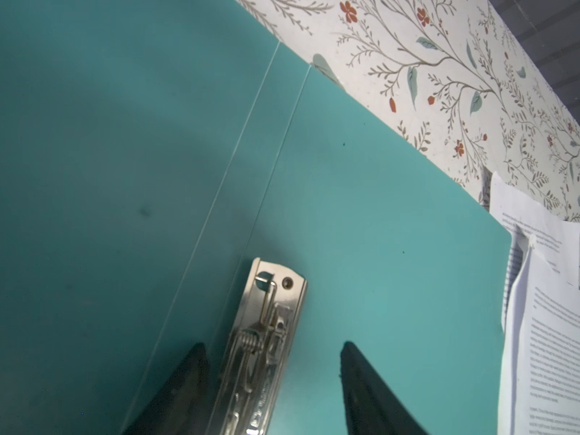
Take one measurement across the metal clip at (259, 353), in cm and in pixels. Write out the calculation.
Actual span ≈ 2.7 cm
Edge pixels: (226, 344), (286, 361)
Span in pixels = √((286 - 226)² + (361 - 344)²) = 62 px
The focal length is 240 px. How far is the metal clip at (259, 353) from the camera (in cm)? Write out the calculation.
Distance = focal length · actual span / span in pixels = 240 · 2.7 / 62 = 10.5 cm
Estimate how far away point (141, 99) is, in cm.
9.7
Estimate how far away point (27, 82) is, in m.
0.08
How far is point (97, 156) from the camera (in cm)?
8.9
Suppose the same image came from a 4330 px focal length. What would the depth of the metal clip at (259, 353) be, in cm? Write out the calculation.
Distance = focal length · actual span / span in pixels = 4330 · 2.7 / 62 = 188.6 cm
